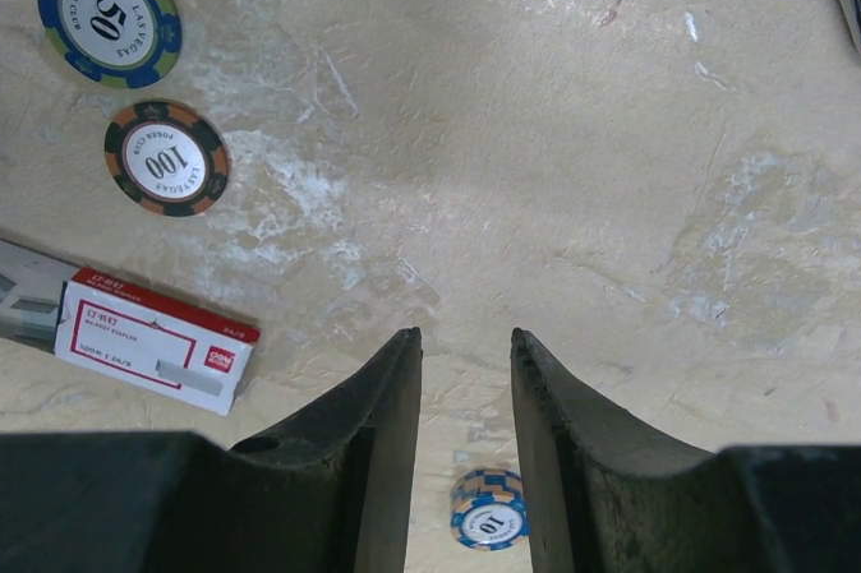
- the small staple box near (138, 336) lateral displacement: left by 12.4 cm
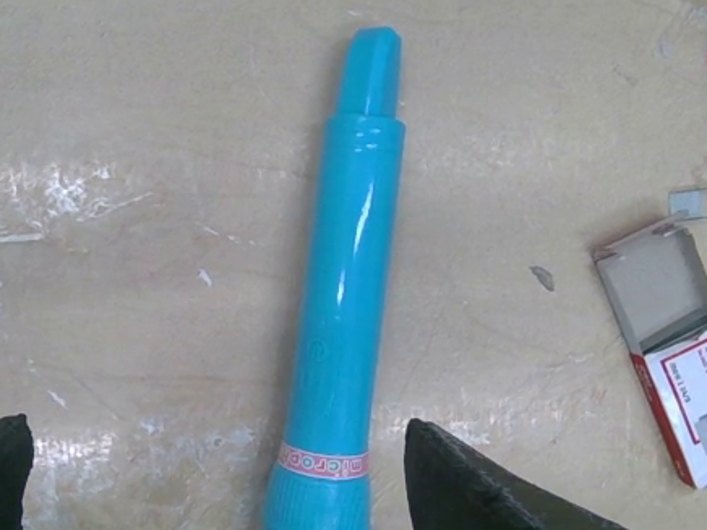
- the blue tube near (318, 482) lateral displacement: right by 3.2 cm
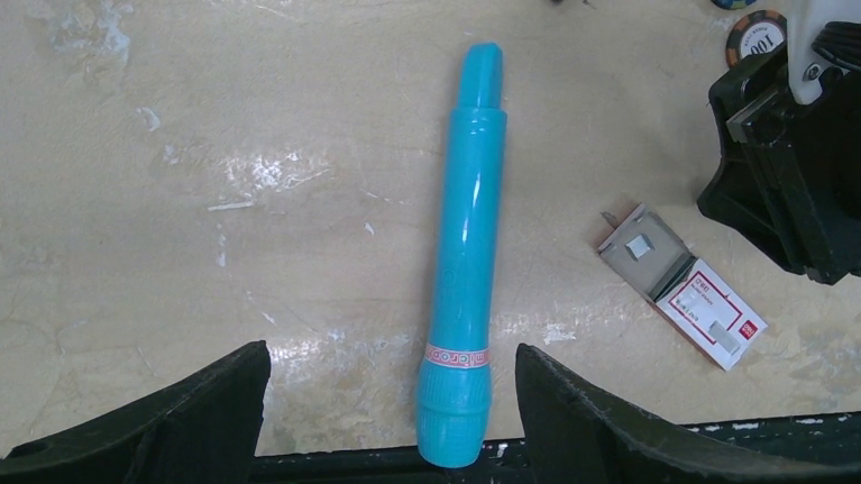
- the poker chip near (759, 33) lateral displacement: right by 20.8 cm
